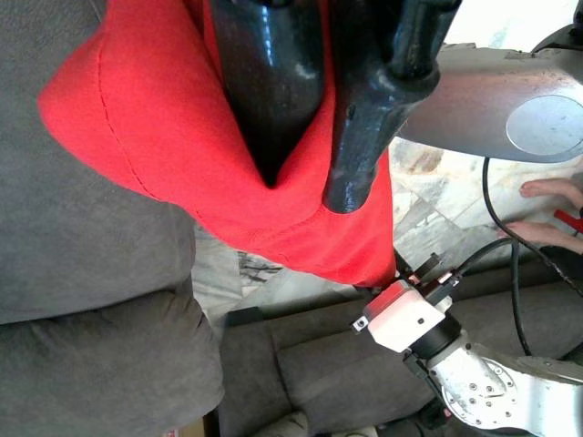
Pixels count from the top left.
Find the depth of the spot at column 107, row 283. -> 0.552 m
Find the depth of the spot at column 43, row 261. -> 0.480 m
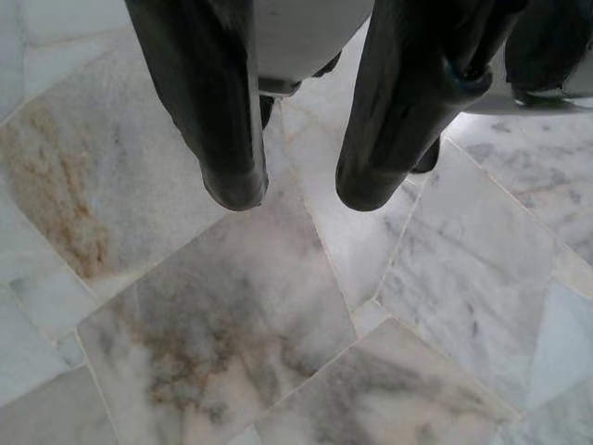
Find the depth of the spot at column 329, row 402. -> 0.652 m
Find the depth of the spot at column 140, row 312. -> 0.607 m
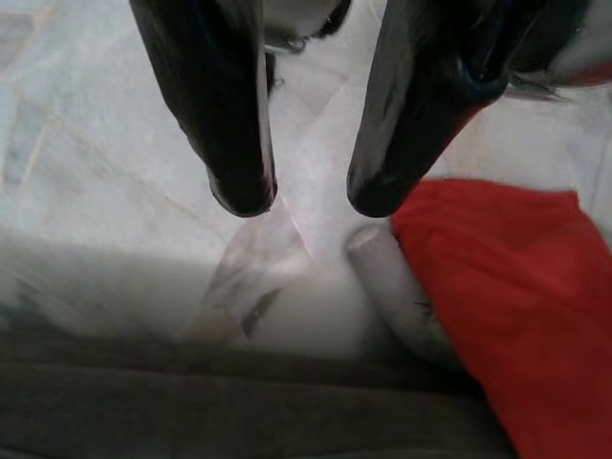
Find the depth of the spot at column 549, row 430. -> 0.308 m
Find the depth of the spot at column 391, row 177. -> 0.078 m
